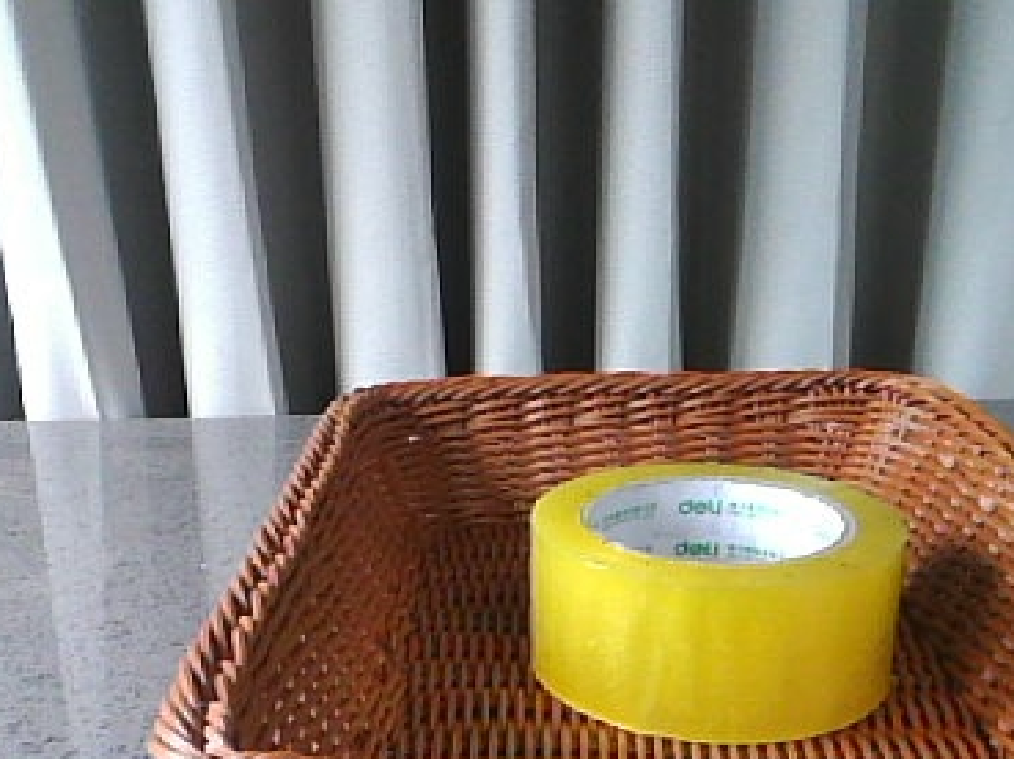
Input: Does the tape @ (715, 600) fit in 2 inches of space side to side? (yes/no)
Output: No.
